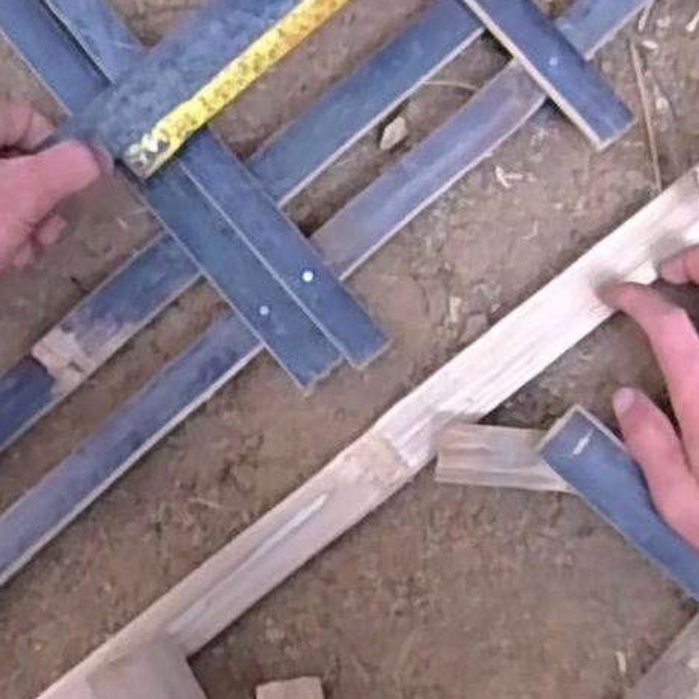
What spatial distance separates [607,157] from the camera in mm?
540

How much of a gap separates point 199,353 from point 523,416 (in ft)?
0.542

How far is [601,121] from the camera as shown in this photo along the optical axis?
512 millimetres

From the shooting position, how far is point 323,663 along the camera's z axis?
0.521 metres

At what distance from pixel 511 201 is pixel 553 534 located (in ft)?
0.557

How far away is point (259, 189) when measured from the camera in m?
0.513

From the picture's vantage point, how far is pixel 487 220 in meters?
0.541

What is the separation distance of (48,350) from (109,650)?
0.482 ft

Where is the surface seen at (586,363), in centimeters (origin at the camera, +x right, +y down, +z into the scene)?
(12.1, 0.7, 53.5)

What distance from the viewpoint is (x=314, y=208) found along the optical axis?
546 millimetres

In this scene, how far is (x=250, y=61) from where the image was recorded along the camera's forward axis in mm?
511

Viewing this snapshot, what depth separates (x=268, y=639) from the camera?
52.6 cm

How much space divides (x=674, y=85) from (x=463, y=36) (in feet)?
0.375

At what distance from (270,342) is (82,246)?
113 mm

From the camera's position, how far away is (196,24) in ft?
1.669

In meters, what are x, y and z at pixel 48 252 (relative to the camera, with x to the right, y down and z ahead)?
(-0.152, -0.050, 0.540)

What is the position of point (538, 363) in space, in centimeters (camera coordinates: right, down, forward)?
(9.3, 0.7, 51.7)
